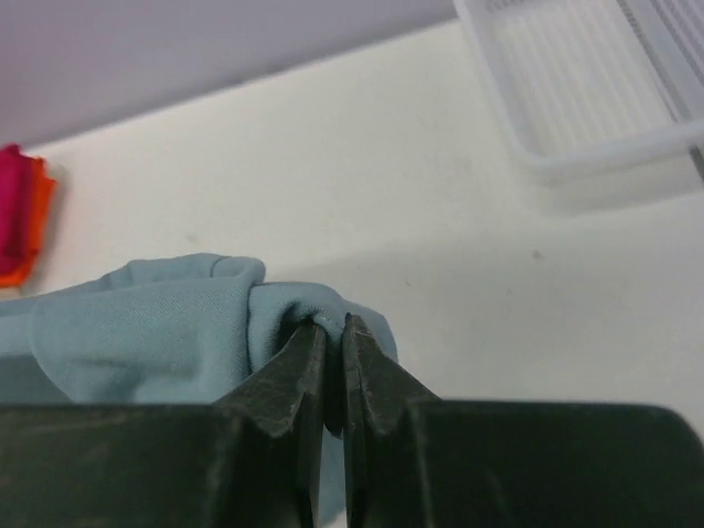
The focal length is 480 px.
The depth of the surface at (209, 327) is 14.8 centimetres.
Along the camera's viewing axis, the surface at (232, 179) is 69.1 centimetres out.
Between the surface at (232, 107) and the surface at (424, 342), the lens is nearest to the surface at (424, 342).
